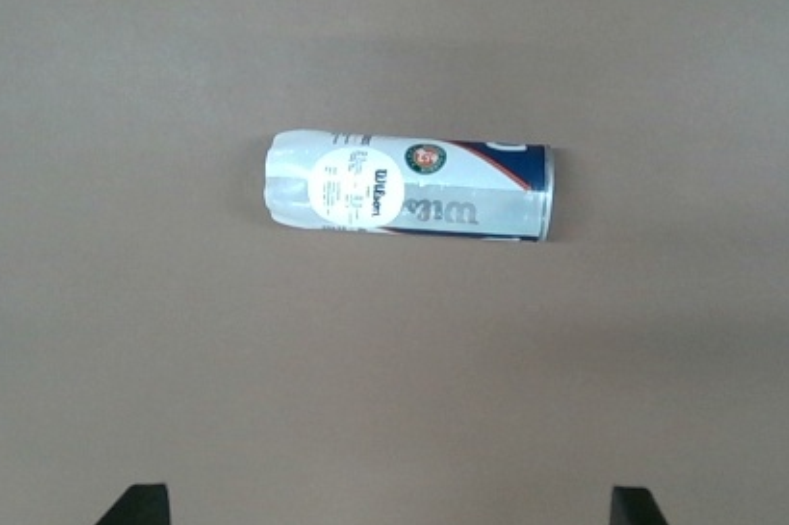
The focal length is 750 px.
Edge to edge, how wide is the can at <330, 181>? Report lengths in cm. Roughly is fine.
Something like 7 cm.
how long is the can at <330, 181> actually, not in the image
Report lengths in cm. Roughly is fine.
I'd guess 21 cm.
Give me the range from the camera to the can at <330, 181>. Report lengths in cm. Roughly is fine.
It's 54 cm away.
